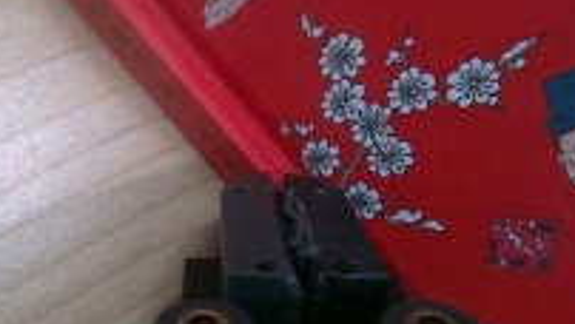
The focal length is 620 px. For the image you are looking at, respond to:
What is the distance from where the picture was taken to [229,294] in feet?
0.201

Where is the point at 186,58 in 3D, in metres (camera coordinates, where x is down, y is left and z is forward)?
(-0.016, 0.016, 0.094)

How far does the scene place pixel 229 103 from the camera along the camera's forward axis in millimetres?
96

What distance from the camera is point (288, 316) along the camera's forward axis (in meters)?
0.062

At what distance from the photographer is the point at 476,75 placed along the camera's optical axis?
0.083m

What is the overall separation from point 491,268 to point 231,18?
52 millimetres

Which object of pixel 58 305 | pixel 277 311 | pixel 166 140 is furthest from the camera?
pixel 166 140

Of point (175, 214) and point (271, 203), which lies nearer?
point (271, 203)

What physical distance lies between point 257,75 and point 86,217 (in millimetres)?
35

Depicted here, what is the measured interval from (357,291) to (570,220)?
36 millimetres

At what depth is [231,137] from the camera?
0.310 feet

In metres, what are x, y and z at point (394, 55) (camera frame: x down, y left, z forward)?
(-0.014, -0.014, 0.086)

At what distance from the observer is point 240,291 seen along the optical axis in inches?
2.41

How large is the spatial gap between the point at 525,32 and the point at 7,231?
0.075 meters

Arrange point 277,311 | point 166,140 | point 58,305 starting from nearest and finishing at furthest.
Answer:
point 277,311 → point 58,305 → point 166,140

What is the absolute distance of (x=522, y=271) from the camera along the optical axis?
0.089 meters

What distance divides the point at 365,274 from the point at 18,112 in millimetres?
62

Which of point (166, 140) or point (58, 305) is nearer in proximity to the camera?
point (58, 305)

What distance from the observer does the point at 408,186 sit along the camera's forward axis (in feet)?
0.304

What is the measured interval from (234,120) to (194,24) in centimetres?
1.6

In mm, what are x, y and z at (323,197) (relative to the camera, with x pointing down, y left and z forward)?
(5, -4, 83)

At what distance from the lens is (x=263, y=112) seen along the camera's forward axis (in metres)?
0.097
